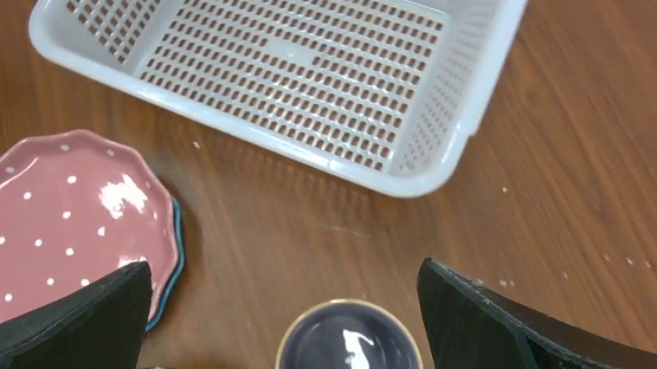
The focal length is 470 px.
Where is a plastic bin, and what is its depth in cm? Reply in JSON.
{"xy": [340, 47], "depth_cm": 44.8}
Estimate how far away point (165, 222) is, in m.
0.389
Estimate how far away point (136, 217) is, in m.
0.398
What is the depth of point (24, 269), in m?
0.394
